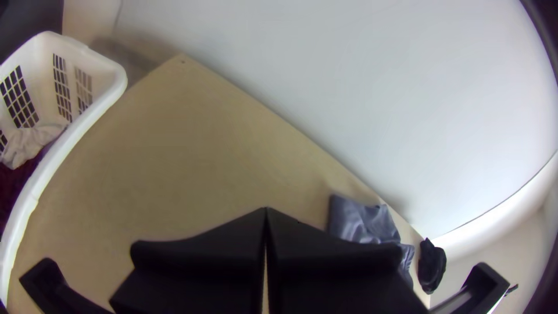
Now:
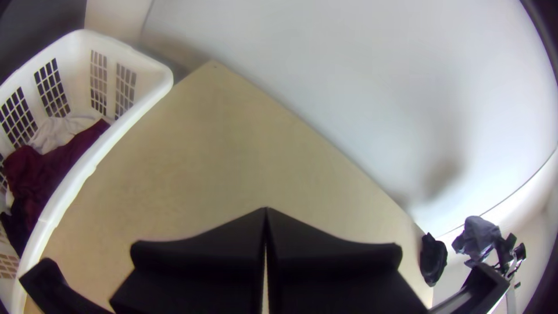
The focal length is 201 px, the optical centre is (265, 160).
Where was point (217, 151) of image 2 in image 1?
[176, 170]
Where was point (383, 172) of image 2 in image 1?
[379, 175]
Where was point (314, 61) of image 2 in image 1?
[301, 51]
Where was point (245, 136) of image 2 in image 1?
[213, 148]
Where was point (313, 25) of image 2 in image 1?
[300, 9]
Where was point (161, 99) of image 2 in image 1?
[112, 106]
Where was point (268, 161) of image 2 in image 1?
[242, 178]
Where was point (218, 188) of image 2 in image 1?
[177, 220]
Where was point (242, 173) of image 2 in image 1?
[207, 197]
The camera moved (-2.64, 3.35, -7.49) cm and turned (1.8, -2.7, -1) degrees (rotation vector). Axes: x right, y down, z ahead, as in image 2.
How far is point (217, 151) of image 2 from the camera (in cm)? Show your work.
In image 1: (176, 170)
Lens distortion: too large to triangulate
Depth by eye: about 32.3 cm
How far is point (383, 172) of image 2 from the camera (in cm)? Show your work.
In image 1: (379, 175)
Lens distortion: too large to triangulate
Depth by eye: about 68.4 cm
